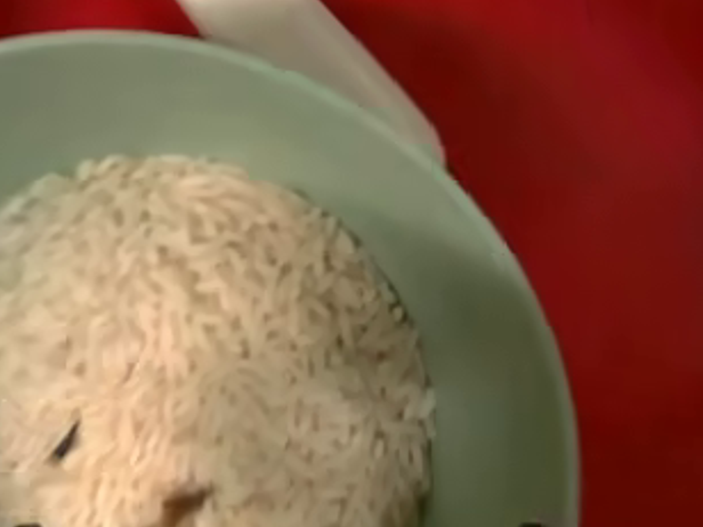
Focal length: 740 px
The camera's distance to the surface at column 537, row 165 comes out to 5.4 in.
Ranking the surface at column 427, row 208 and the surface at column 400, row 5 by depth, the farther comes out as the surface at column 400, row 5.
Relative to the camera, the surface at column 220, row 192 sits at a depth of 4.7 in.
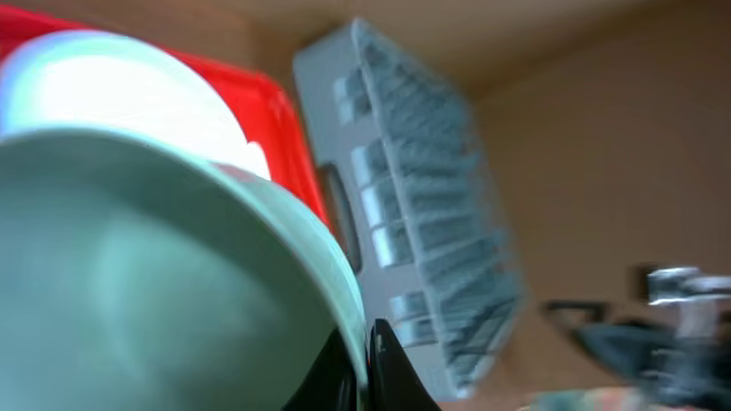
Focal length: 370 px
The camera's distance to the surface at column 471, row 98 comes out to 37.5 in.
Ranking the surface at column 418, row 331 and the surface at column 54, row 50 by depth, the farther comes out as the surface at column 418, row 331.
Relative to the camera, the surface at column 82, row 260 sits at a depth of 4.5 in.
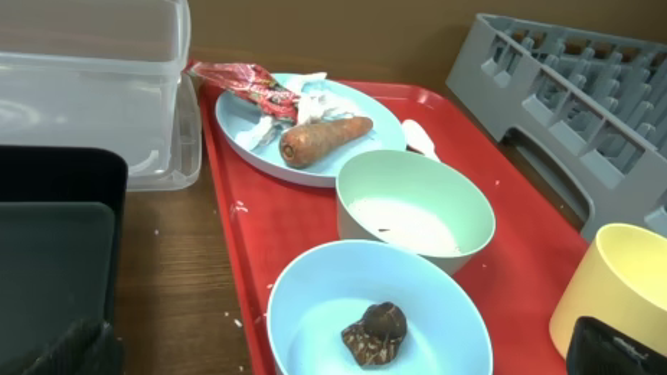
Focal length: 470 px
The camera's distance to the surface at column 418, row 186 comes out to 15.1 in.
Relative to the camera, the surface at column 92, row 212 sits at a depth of 12.7 in.
